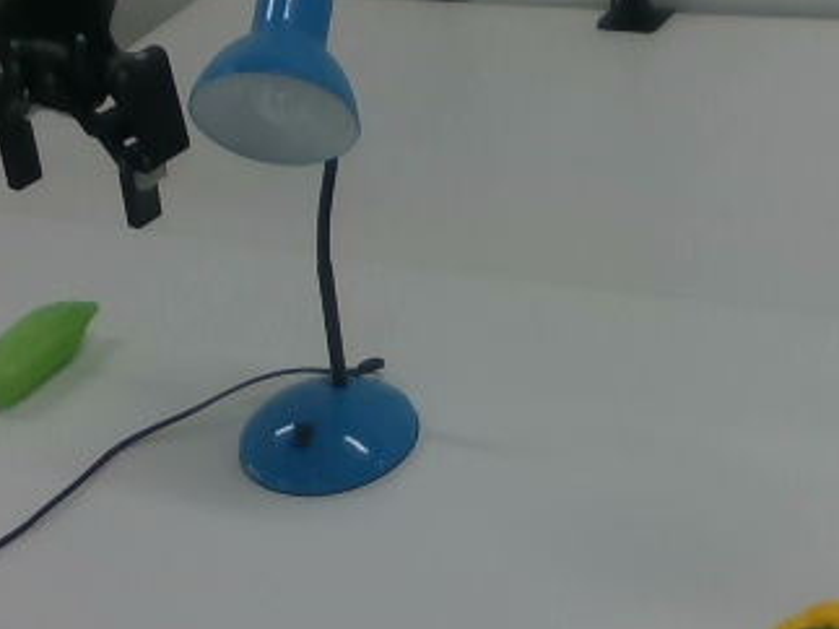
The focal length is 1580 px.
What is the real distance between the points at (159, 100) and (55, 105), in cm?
6.8
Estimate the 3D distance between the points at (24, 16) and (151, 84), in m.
0.071
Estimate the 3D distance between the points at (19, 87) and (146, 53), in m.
0.087
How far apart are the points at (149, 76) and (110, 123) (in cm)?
4.0
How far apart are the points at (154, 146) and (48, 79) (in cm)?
6.8
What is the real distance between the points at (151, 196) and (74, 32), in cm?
10.0
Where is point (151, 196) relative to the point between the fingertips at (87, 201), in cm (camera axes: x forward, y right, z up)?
-3.9, 4.4, -0.1
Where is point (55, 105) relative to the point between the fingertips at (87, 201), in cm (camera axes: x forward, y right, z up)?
-4.8, -0.6, 4.8
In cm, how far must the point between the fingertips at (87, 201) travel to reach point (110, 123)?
7.5
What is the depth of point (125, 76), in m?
0.808
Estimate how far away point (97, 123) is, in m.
0.836
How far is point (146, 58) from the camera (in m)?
0.815
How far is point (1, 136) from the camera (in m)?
0.896
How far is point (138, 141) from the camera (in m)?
0.829
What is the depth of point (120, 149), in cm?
84.1
